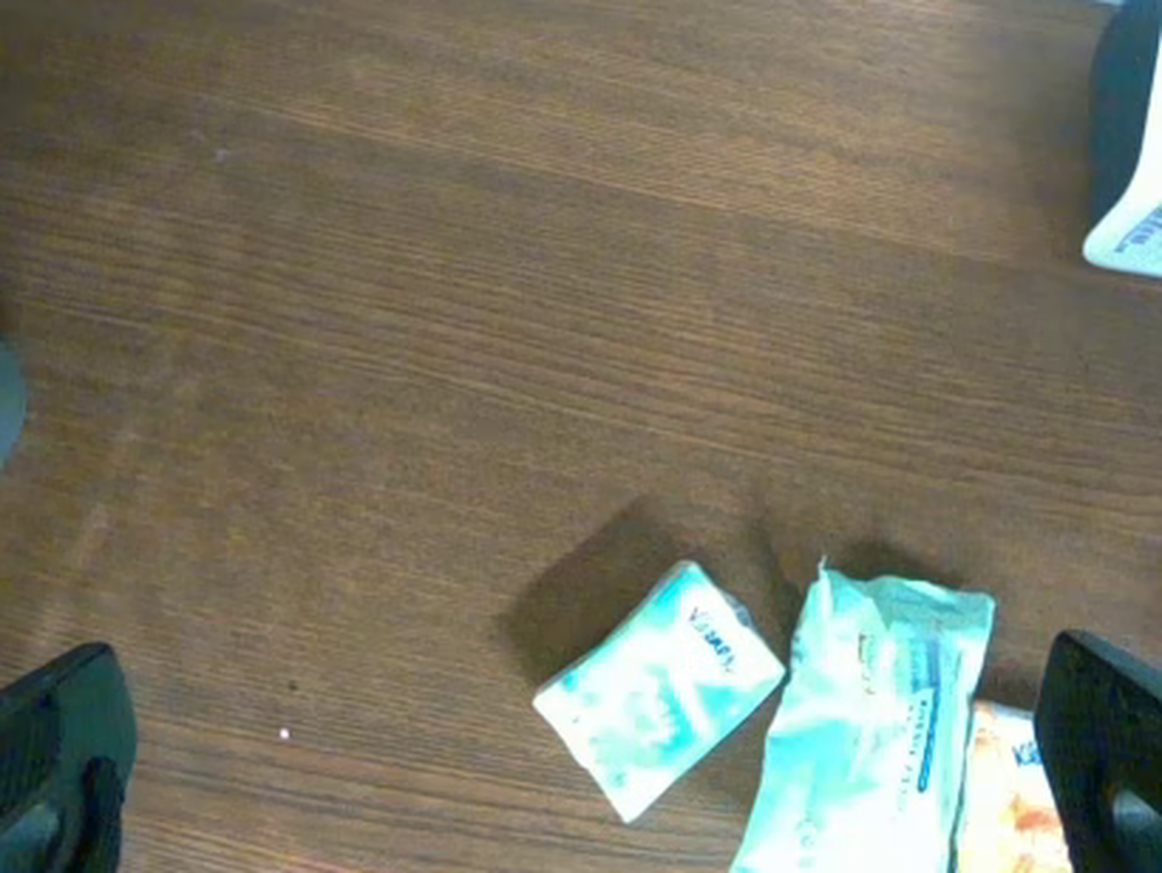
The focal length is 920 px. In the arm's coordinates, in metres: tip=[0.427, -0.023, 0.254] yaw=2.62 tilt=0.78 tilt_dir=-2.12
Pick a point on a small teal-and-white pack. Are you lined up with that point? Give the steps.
Small teal-and-white pack: pixel (661, 690)
Spot straight below the gripper: (570, 679)
Gap right in the picture ≈ 0.032 m
Gap up in the picture ≈ -0.004 m
Picture right, in the arm's axes = (cos(yaw), sin(yaw)) = (cos(2.62), sin(2.62)) = (-0.867, 0.498)
Picture up, in the arm's axes = (-sin(yaw), cos(yaw)) = (-0.498, -0.867)
Move = gap right * picture right + gap up * picture up = 0.032 * (-0.867, 0.498) + (-0.004) * (-0.498, -0.867) = (-0.026, 0.019) m
Target = tip + move = (0.427, -0.023) + (-0.026, 0.019) = (0.401, -0.004) m
Length of the move = sqrt((-0.026)^2 + 0.019^2) = 0.032 m
Lined up (within 0.02 m)? 0.032 >= 0.02, so no
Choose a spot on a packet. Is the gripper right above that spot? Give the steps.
Packet: pixel (857, 803)
Spot straight below the gripper: (570, 679)
Gap right in the picture ≈ 0.095 m
Gap up in the picture ≈ -0.039 m
Picture right, in the arm's axes = (cos(yaw), sin(yaw)) = (cos(2.62), sin(2.62)) = (-0.867, 0.498)
Picture up, in the arm's axes = (-sin(yaw), cos(yaw)) = (-0.498, -0.867)
Move = gap right * picture right + gap up * picture up = 0.095 * (-0.867, 0.498) + (-0.039) * (-0.498, -0.867) = (-0.063, 0.081) m
Target = tip + move = (0.427, -0.023) + (-0.063, 0.081) = (0.364, 0.058) m
Length of the move = sqrt((-0.063)^2 + 0.081^2) = 0.103 m
Lined up (within 0.02 m)? 0.103 >= 0.02, so no
